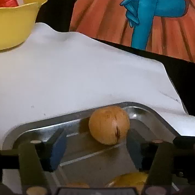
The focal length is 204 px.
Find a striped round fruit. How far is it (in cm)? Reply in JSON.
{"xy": [109, 125], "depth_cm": 20.6}
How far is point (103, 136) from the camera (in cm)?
20.6
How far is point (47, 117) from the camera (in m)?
0.25
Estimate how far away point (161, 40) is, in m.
0.77
